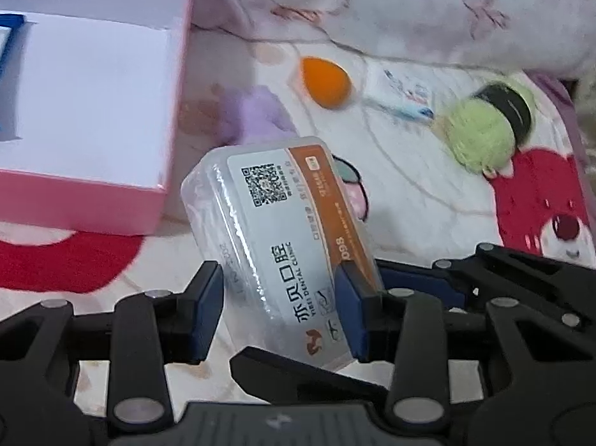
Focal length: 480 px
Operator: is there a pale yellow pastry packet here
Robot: no
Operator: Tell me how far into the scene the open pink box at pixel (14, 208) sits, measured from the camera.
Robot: 13 in
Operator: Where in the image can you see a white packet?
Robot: (397, 87)
